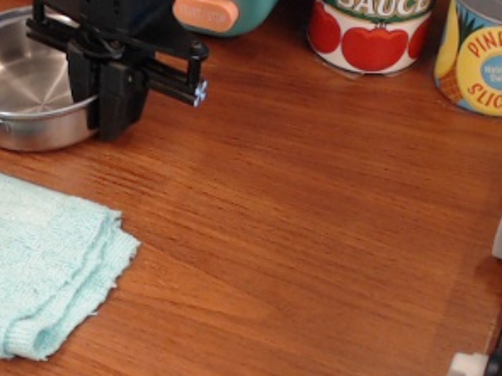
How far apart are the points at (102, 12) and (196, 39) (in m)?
0.046
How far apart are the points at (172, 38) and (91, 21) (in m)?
0.040
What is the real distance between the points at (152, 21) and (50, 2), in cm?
5.2
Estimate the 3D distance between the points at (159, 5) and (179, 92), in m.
0.044
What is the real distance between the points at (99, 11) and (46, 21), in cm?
4.8
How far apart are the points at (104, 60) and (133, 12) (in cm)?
3.7
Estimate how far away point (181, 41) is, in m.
0.484
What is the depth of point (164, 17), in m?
0.499
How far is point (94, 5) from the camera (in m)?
0.486
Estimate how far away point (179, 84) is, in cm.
49.4
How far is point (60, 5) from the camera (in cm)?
50.2
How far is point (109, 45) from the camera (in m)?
0.512
